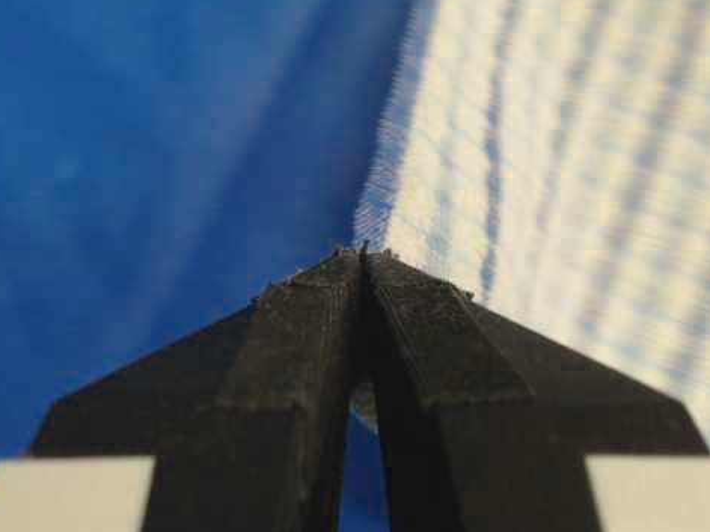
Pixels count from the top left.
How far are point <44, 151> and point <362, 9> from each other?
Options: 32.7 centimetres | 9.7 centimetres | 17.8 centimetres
9.7 centimetres
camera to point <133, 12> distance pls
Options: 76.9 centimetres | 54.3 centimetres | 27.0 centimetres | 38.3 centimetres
27.0 centimetres
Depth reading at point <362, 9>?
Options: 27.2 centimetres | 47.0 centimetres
27.2 centimetres
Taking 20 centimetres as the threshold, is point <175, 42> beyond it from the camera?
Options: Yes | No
Yes
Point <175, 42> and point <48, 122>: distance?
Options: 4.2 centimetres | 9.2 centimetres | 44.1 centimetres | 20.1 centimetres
4.2 centimetres
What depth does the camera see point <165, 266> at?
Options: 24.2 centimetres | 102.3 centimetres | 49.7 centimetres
24.2 centimetres
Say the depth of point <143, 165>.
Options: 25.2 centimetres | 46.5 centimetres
25.2 centimetres
